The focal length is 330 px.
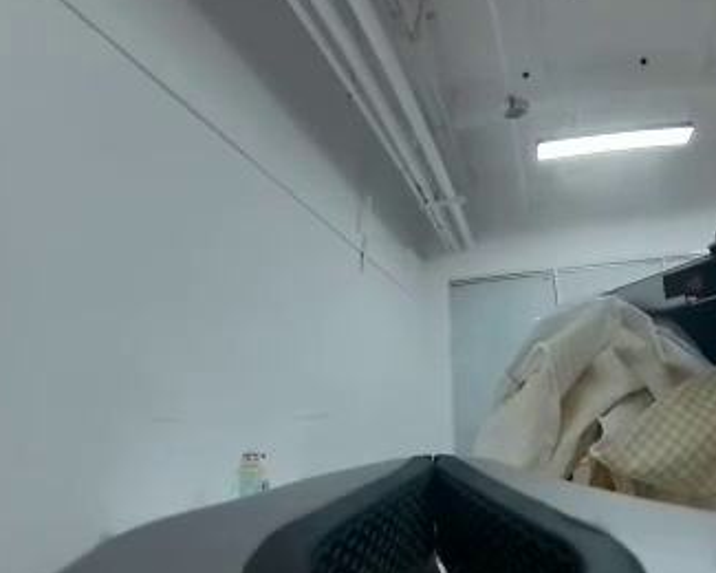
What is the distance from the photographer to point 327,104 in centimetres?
219.5

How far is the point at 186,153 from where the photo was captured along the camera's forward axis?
1.190 metres

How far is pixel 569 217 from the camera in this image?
2.971 meters

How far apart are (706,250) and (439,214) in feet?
8.998

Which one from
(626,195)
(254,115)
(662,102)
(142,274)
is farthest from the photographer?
(626,195)

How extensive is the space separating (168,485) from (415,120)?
211.5 cm

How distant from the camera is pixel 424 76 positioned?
2124 millimetres

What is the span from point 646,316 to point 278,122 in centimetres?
189.0

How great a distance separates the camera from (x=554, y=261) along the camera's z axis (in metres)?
2.932

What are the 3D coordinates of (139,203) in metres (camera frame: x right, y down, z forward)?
(-0.713, -0.266, 1.019)

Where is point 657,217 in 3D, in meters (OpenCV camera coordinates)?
(2.984, -0.758, 2.494)

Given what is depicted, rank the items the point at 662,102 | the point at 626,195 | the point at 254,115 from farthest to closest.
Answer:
the point at 626,195
the point at 662,102
the point at 254,115

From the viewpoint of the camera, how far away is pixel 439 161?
2226 mm

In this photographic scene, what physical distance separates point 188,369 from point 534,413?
1.177 metres

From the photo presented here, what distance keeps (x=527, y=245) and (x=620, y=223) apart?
1011mm

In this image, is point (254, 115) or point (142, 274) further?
point (254, 115)

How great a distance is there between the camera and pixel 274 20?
67.41 inches

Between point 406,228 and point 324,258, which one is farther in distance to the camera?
point 406,228

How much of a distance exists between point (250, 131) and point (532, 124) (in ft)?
8.032

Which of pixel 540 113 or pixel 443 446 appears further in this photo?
pixel 443 446

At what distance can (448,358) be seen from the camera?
3.169 m

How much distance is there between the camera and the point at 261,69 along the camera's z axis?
63.40 inches

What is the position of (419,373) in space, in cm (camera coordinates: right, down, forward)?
(56.0, 81.9, 300.6)
